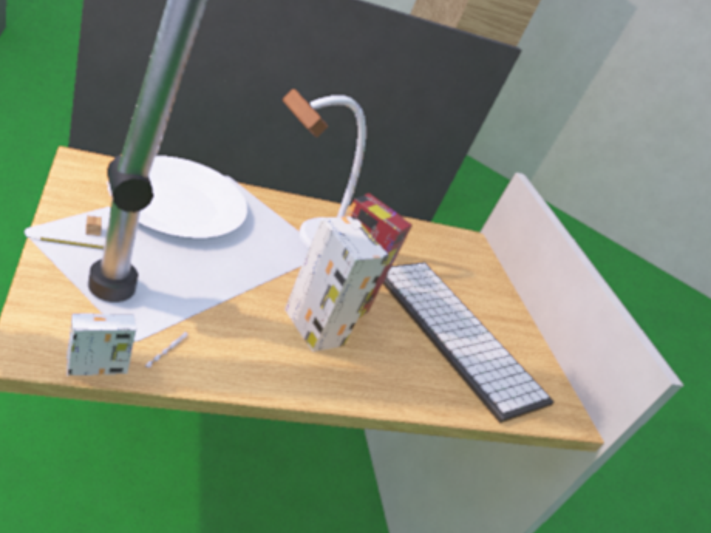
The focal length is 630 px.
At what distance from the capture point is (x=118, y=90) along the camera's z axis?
4.474ft

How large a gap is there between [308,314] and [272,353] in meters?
0.082

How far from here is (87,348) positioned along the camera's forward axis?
746 millimetres

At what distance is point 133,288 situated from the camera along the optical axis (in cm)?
89.4

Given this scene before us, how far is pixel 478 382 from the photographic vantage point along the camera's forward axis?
1.032 meters

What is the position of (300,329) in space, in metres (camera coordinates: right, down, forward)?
(-0.086, 0.099, 0.987)

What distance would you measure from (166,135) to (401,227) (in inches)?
29.31

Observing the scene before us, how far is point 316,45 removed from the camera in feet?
4.578

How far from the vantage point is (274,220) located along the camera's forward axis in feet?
3.973

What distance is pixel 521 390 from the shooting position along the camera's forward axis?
1055 mm

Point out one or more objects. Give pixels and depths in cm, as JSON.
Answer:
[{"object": "keyboard", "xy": [466, 343], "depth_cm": 109.8}, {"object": "box", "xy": [101, 343], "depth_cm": 74.9}]

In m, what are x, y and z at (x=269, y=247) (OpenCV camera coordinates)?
(-0.155, -0.033, 1.134)

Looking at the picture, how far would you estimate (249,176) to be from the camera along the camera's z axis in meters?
1.567
